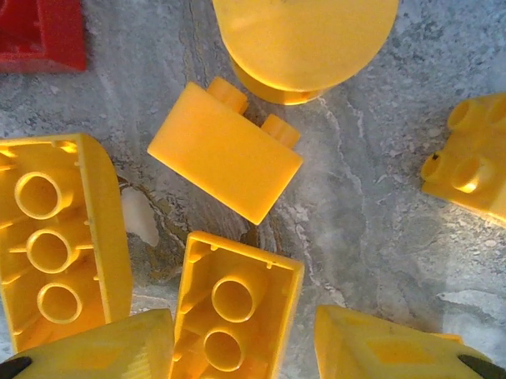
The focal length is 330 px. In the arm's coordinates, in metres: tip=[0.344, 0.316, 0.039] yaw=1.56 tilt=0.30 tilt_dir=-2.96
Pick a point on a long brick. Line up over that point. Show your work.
Long brick: pixel (52, 241)
Going straight down, the gripper lands at: (244, 323)
Gap right in the picture ≈ -0.055 m
Gap up in the picture ≈ 0.024 m
Picture right, in the arm's axes = (cos(yaw), sin(yaw)) = (cos(1.56), sin(1.56)) = (0.011, 1.000)
Picture up, in the arm's axes = (-sin(yaw), cos(yaw)) = (-1.000, 0.011)
Move = gap right × picture right + gap up × picture up = -0.055 × (0.011, 1.000) + 0.024 × (-1.000, 0.011) = (-0.025, -0.055) m
New position = tip + move = (0.344, 0.316) + (-0.025, -0.055) = (0.319, 0.261) m
Length of the move = √((-0.025)² + (-0.055)²) = 0.060 m
Lined up before moving (within 0.02 m)? 0.060 ≥ 0.02, so no
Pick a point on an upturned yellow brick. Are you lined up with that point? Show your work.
Upturned yellow brick: pixel (236, 304)
Going straight down, the gripper lands at: (244, 323)
Gap right in the picture ≈ -0.002 m
Gap up in the picture ≈ 0.005 m
Picture right, in the arm's axes = (cos(yaw), sin(yaw)) = (cos(1.56), sin(1.56)) = (0.011, 1.000)
Picture up, in the arm's axes = (-sin(yaw), cos(yaw)) = (-1.000, 0.011)
Move = gap right × picture right + gap up × picture up = -0.002 × (0.011, 1.000) + 0.005 × (-1.000, 0.011) = (-0.005, -0.002) m
New position = tip + move = (0.344, 0.316) + (-0.005, -0.002) = (0.339, 0.314) m
Length of the move = √((-0.005)² + (-0.002)²) = 0.005 m
Lined up (within 0.02 m)? 0.005 < 0.02, so yes
